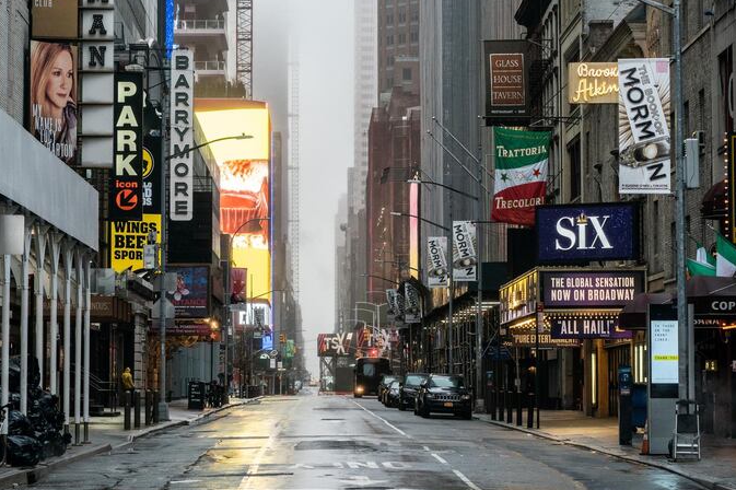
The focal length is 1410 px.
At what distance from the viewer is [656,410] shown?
98.0 feet

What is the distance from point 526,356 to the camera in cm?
7840

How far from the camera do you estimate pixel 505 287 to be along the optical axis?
5886cm

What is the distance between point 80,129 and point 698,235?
853 inches

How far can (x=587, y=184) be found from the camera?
2257 inches

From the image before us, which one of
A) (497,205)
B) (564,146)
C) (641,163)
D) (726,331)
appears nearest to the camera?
(641,163)

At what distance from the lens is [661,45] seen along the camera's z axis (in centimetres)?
4480

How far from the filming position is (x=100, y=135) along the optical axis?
48.9 m

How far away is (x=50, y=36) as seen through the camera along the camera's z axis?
47.4 m

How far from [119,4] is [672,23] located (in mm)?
29068

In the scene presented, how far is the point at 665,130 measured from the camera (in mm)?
30388

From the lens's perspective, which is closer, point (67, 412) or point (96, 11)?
point (67, 412)

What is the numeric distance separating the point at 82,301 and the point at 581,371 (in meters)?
31.5

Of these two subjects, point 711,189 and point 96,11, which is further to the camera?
point 96,11

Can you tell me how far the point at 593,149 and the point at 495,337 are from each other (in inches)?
571

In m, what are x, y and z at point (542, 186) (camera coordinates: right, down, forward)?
(6.57, -2.20, 53.15)

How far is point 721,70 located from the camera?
3754cm

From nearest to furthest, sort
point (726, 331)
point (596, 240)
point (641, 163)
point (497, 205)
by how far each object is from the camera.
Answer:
point (641, 163) → point (726, 331) → point (596, 240) → point (497, 205)

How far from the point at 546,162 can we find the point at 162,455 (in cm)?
2629

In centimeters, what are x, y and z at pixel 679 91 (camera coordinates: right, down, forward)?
(634, -313, 2879)

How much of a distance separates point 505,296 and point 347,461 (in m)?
32.0

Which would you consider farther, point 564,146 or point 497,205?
point 564,146

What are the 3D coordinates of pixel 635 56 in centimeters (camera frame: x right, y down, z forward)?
(920, -648, 4858)
